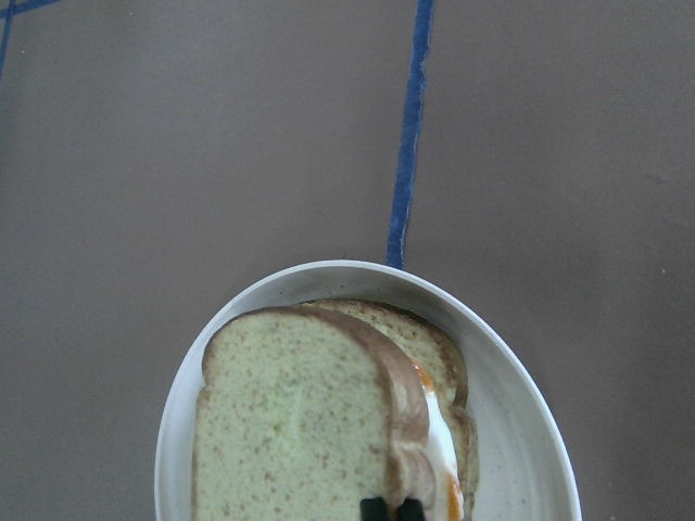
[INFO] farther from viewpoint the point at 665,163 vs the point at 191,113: The point at 191,113
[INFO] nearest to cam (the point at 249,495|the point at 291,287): The point at 249,495
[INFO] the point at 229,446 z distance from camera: 7.3 inches
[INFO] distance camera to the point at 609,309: 8.0 inches
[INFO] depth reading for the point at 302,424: 6.6 inches
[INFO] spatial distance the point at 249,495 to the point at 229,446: 0.7 inches
